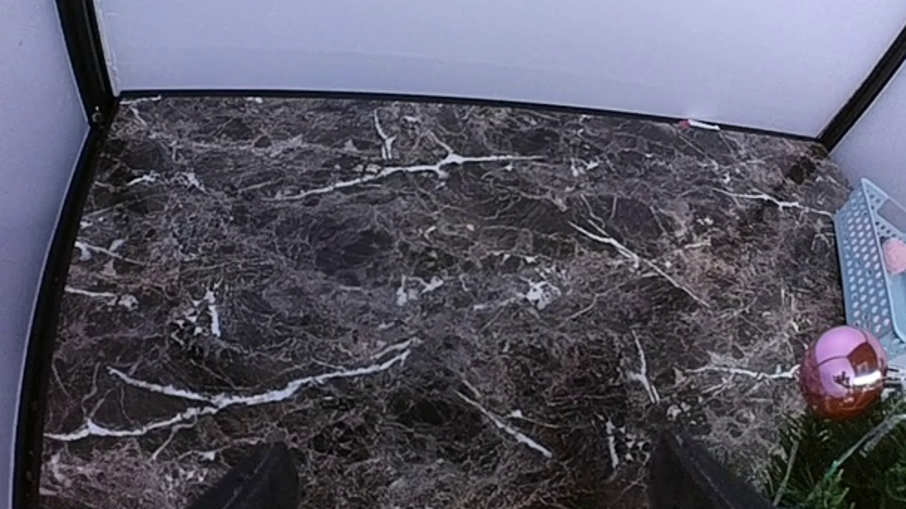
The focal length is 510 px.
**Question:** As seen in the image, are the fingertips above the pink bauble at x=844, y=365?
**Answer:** no

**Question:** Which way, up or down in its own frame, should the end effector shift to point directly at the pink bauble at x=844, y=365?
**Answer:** down

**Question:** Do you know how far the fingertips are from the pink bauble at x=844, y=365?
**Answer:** 197 mm

